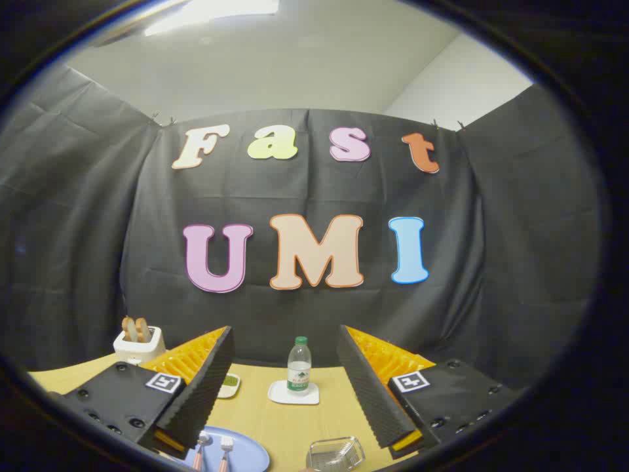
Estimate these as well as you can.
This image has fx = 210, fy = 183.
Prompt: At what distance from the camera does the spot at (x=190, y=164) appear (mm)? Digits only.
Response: 877

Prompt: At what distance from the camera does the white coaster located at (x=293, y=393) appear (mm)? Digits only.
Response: 423

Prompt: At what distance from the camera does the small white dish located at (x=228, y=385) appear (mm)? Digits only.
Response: 436

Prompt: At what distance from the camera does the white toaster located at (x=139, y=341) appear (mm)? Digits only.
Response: 380

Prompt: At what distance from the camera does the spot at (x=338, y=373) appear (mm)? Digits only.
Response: 582

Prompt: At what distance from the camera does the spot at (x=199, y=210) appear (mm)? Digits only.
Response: 812

